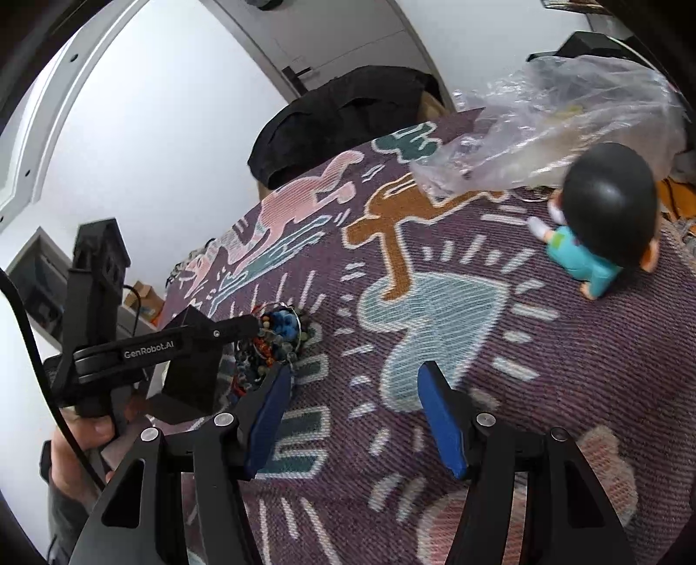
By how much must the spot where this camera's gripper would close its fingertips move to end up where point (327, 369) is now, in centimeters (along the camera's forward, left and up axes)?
(6.4, 1.9, -1.5)

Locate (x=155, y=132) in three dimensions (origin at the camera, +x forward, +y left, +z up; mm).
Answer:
(1149, 1299, 1107)

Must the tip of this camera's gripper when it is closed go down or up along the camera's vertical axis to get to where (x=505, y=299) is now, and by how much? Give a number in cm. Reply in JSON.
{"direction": "up", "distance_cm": 3.6}

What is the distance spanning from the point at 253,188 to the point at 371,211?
62.95 inches

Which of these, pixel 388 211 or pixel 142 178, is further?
pixel 142 178

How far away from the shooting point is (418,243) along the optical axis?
224mm

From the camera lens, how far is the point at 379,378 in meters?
0.167

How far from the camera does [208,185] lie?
4.986 ft

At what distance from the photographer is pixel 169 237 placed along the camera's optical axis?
1.739m

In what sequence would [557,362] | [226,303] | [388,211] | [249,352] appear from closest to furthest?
[557,362]
[249,352]
[388,211]
[226,303]

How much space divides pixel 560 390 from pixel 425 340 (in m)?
0.091

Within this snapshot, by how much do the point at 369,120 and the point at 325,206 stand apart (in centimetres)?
26.9

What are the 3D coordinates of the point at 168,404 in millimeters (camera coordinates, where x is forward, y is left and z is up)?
(212, 189, -108)

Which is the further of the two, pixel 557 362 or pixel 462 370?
pixel 462 370

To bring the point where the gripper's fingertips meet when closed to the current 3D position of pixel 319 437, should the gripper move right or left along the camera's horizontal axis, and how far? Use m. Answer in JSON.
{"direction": "left", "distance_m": 0.023}

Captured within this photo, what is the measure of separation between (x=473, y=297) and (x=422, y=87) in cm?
55.3

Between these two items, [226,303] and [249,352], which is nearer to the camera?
[249,352]

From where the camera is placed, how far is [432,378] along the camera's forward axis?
0.322 feet

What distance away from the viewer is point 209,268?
503 mm

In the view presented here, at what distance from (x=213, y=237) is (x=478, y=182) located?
2.033 metres

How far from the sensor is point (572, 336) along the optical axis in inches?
4.38

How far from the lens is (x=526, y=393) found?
0.363ft

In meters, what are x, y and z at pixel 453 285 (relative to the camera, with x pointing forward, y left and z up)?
(0.179, -0.071, 0.010)

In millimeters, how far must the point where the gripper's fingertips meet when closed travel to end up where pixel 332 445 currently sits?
62

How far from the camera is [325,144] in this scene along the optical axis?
555 millimetres

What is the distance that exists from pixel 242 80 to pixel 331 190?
4.669 ft

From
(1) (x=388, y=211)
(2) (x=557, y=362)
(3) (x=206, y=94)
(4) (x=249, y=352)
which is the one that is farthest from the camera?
(3) (x=206, y=94)
